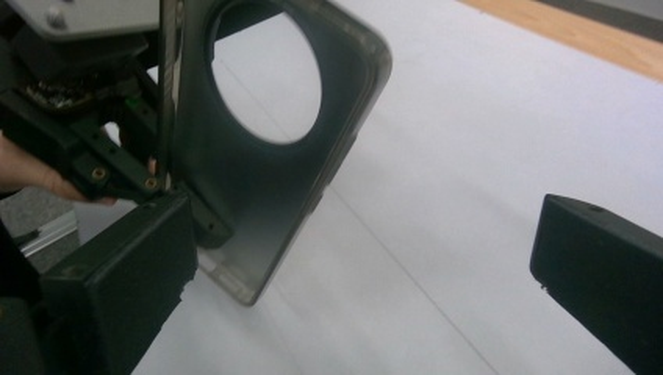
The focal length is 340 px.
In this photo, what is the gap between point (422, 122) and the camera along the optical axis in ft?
1.05

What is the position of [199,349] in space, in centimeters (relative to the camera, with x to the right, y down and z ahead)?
(-8.6, 10.6, 22.1)

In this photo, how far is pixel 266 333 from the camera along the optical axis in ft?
0.73

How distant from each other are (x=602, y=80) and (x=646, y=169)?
4.35 inches

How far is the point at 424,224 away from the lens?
10.02 inches

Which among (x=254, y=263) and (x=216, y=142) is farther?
(x=254, y=263)

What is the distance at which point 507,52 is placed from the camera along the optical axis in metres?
0.37

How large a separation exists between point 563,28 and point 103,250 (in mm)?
523

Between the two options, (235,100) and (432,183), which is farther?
(235,100)

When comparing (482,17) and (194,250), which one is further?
(482,17)

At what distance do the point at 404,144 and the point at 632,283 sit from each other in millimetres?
248

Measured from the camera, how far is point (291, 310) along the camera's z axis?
22.8cm

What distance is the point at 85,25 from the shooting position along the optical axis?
128mm

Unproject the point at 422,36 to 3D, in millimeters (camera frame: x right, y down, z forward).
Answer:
(110, -180, 405)

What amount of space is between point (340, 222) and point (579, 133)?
0.22 meters

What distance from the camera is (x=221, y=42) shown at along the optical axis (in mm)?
459

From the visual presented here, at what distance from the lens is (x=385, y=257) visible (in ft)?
0.80
